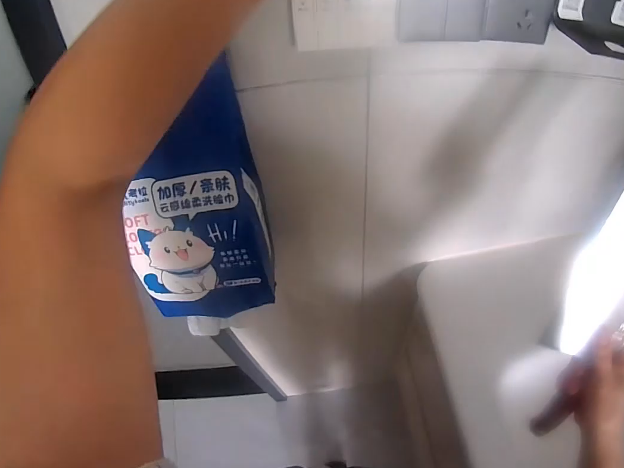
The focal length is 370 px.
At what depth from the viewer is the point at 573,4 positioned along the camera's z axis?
9.87 inches

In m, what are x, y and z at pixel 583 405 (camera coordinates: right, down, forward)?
(0.259, 0.171, 0.256)

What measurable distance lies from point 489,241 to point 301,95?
0.39m

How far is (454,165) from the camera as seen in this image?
43.7cm

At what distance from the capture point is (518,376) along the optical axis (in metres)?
0.45

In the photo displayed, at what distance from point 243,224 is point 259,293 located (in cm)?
10.6

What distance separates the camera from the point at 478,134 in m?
0.40

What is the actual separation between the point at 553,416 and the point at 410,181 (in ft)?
1.09

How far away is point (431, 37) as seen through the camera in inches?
10.92

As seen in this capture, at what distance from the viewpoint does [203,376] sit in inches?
50.57

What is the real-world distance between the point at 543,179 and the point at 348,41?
0.37 m

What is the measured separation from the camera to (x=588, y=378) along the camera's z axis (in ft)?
0.83

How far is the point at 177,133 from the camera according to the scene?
0.992 ft

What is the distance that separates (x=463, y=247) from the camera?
559 mm

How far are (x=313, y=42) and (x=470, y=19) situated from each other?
0.470ft

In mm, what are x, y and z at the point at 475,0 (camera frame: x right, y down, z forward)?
(139, -208, 252)

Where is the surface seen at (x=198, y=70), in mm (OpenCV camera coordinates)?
(-62, -86, 176)
